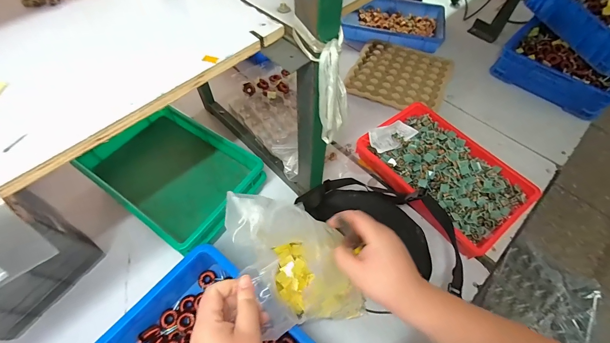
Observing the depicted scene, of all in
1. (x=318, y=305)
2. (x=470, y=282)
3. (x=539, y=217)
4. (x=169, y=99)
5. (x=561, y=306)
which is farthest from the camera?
(x=539, y=217)

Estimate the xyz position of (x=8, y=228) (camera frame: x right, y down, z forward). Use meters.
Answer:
(-0.244, 0.047, 0.232)

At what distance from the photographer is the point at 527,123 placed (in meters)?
1.05

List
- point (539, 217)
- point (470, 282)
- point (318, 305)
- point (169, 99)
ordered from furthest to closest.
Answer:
1. point (539, 217)
2. point (470, 282)
3. point (318, 305)
4. point (169, 99)

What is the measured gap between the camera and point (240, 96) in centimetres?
89.1

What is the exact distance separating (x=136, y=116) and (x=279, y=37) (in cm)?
19.9

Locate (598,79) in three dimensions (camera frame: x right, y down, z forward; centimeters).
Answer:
(97.7, -30.8, 93.9)

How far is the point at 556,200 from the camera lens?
162.8 centimetres

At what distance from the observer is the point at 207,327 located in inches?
10.66

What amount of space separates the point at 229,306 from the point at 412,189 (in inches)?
19.21

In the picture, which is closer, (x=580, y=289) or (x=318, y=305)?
(x=318, y=305)

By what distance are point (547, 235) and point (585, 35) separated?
95.5 centimetres

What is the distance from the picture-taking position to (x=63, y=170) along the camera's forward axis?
70.4 cm

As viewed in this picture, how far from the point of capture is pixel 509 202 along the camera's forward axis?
66.3cm

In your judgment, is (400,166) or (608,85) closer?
(400,166)

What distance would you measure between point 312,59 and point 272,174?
1.410 feet

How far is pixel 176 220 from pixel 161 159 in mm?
188

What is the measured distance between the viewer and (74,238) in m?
0.54

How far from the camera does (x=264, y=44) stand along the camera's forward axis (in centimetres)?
35.7

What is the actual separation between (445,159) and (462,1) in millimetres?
1232

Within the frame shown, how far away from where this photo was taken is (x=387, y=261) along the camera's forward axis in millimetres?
332

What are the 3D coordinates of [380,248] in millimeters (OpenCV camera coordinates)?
(91, 92, 338)

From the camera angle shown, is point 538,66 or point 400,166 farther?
point 538,66
